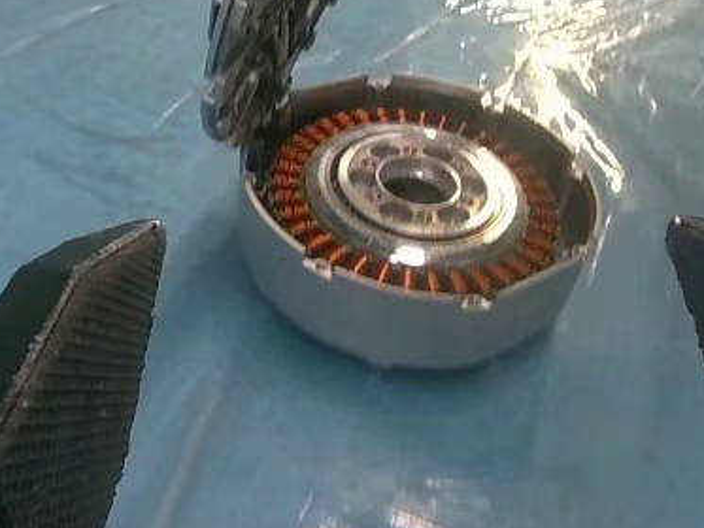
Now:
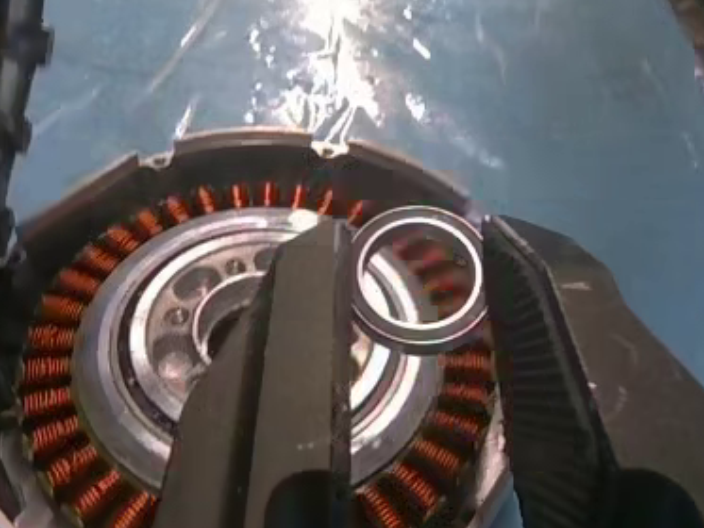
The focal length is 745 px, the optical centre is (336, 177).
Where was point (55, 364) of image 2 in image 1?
[294, 166]
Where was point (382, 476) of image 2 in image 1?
[463, 268]
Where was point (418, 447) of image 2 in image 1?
[489, 265]
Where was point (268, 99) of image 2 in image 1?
hidden
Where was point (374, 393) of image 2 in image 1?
[473, 229]
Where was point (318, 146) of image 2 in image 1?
[484, 102]
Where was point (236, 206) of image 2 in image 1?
[420, 122]
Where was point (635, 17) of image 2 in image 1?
out of view
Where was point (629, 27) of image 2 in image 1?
out of view
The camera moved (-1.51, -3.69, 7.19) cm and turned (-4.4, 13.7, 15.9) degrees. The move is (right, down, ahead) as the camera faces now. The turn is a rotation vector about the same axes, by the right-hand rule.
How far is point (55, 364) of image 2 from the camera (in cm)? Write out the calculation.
Same point in image 1: (294, 166)
Lens distortion: small
With the camera's turn undone = (294, 166) rotated by (4.4, -13.7, -15.9) degrees = (101, 145)
Disparity in y = 145 - 364 = -219 px
Pixels from centre = 145 - 177 = -32 px
Depth = (focal length · move down - pixels from centre · move ahead) / disparity = (745 · (-3.69) - (-32) · 7.19) / (-219) = (-2749.05 - (-230.08)) / (-219) = -2518.97 / (-219) = 11.5 cm
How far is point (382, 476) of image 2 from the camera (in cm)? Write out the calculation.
Same point in image 1: (463, 268)
Lens distortion: small
With the camera's turn undone = (463, 268) rotated by (4.4, -13.7, -15.9) degrees = (297, 197)
Disparity in y = 197 - 476 = -279 px
Pixels from centre = 197 - 177 = 20 px
Depth = (focal length · move down - pixels from centre · move ahead) / disparity = (745 · (-3.69) - 20 · 7.19) / (-279) = (-2749.05 - 143.8) / (-279) = -2892.85 / (-279) = 10.4 cm
